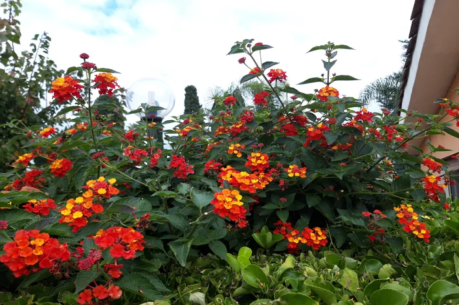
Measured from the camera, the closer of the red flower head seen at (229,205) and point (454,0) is the red flower head seen at (229,205).
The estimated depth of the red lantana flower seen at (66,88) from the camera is 0.589 m.
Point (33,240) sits 0.413 m from the camera.
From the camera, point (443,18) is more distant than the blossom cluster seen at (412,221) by 0.272 m.
